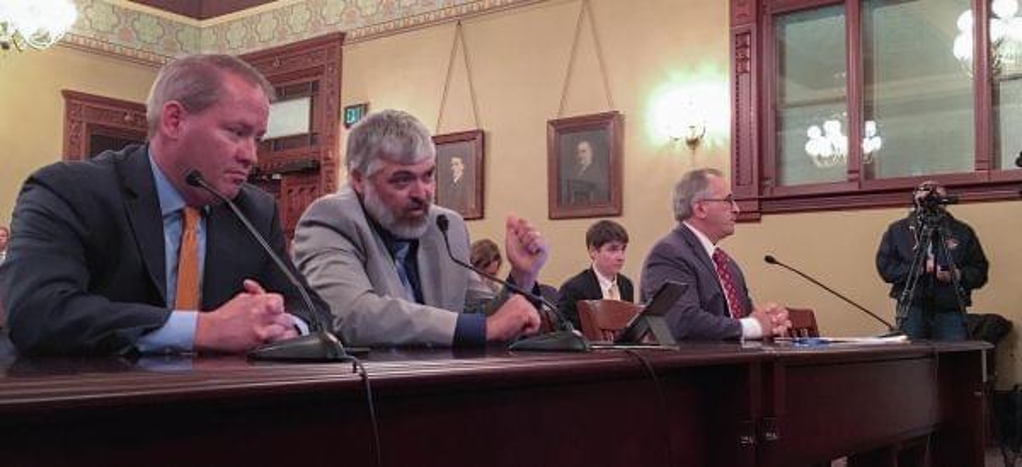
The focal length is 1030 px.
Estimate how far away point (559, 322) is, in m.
1.807
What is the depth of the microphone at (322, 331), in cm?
131.7
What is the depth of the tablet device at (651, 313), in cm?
218.0
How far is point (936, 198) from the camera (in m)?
4.418
